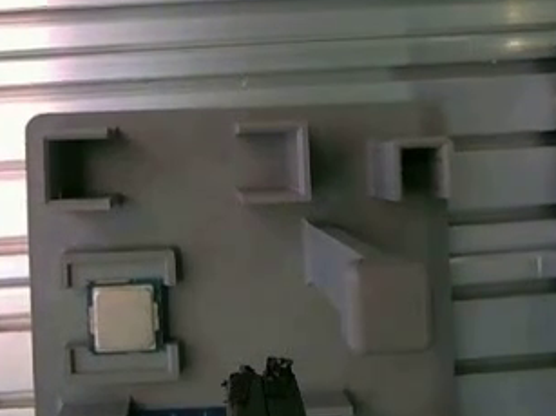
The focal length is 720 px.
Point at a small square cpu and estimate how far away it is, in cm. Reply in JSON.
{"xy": [125, 322], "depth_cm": 35.5}
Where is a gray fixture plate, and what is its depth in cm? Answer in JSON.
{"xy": [243, 304], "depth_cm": 37.1}
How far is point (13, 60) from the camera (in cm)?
37.8
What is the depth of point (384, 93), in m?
0.384
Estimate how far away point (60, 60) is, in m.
0.379
